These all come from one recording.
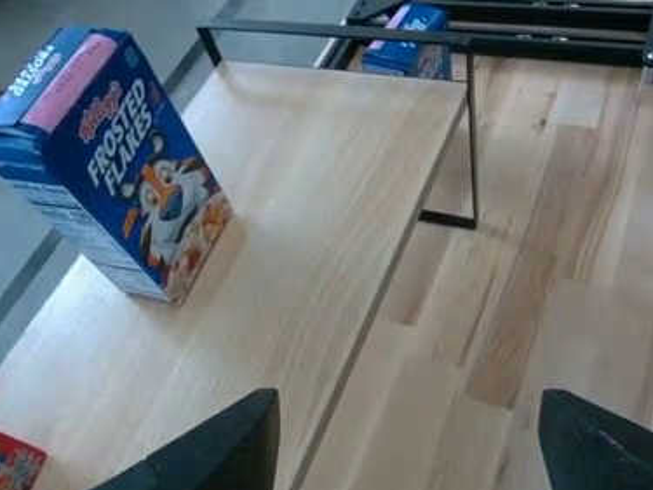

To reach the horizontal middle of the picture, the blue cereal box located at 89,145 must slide right.
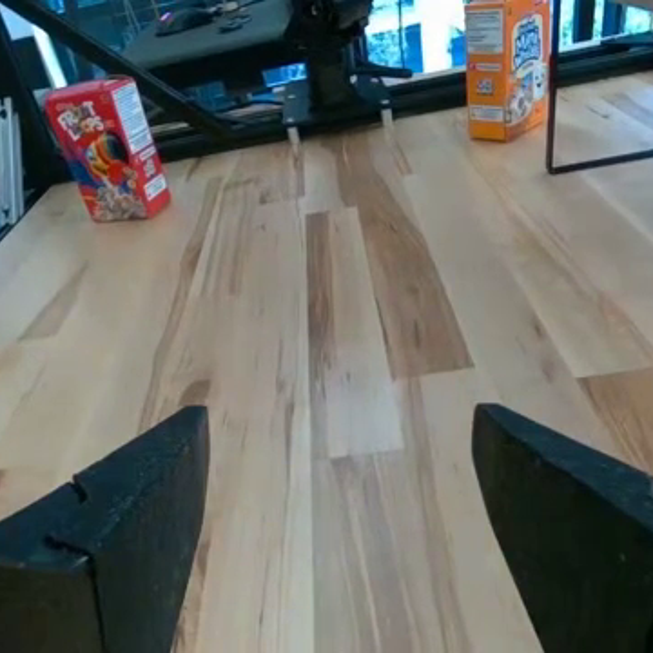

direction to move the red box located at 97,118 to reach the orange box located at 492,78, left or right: right
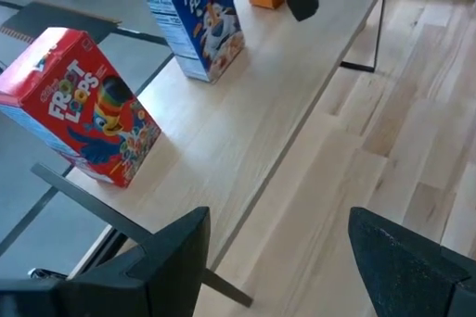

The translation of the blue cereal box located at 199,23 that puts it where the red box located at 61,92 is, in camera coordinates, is 84 mm left, 84 mm down and 73 mm back.
